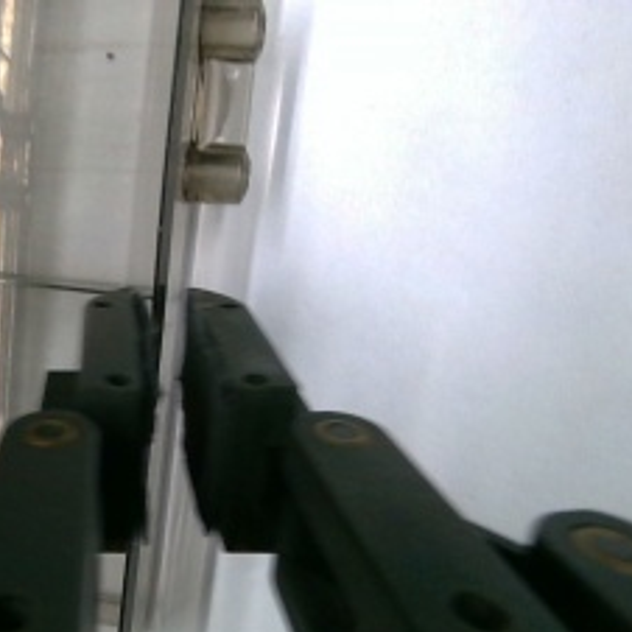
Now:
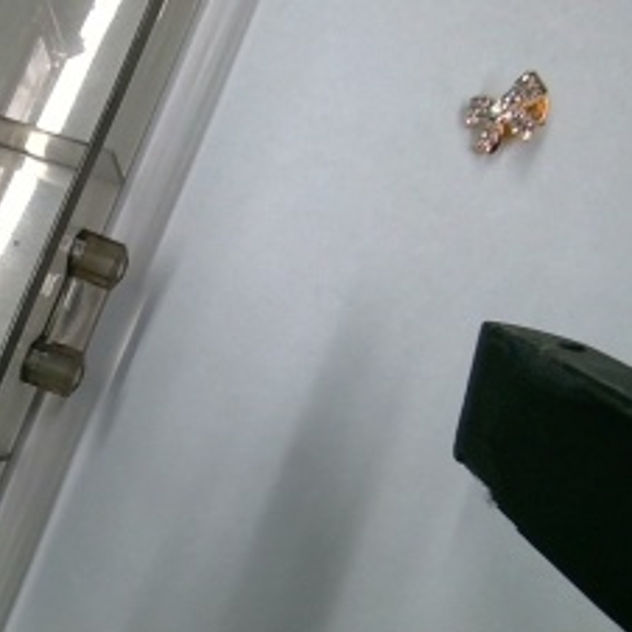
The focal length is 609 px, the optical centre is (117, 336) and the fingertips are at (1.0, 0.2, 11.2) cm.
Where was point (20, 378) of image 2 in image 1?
[182, 198]
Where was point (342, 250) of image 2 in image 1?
out of view
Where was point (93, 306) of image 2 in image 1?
[242, 86]
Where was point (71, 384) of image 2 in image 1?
[242, 186]
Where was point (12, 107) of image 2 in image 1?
out of view
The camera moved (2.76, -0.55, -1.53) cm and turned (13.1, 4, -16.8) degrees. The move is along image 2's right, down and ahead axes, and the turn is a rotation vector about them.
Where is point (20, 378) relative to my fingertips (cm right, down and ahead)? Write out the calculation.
Match in image 1: (182, 198)
Lens distortion: small
Corrected for the turn = (182, 198) rotated by (-13.1, -4, 16.8) degrees = (155, 356)
Shift in x = 155 − 20 = 135 px
Pixels from centre = 155 − 117 = 38 px
Depth = (focal length × move right − pixels from centre × move ahead) / shift = (609 × 2.76 − 38 × (-1.53)) / 135 = (1680.84 − (-58.14)) / 135 = 1738.98 / 135 = 12.9 cm
Right of the camera = (x − centre x) × depth / focal length = (20 − 117) × 12.9 / 609 = -2.1 cm
Down from the camera = (y − centre y) × depth / focal length = (378 − 336) × 12.9 / 609 = 0.9 cm
From the fingertips = (right, down, depth) − fingertips = (-2.1, 0.9, 12.9) − (1.0, 0.2, 11.2) = (-3.1, 0.7, 1.7) cm
Between the fingers? maybe
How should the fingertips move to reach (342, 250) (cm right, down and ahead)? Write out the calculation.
Match in image 1: out of view, so can't triangulate
Estimated depth ≈ 13.9 cm
Right of the camera = (x − centre x) × depth / focal length = (342 − 117) × 13.9 / 609 = 5.1 cm
Down from the camera = (y − centre y) × depth / focal length = (250 − 336) × 13.9 / 609 = -2.0 cm
From the fingertips = (right, down, depth) − fingertips = (5.1, -2.0, 13.9) − (1.0, 0.2, 11.2) = (4.1, -2.2, 2.7) cm
Between the fingers? no
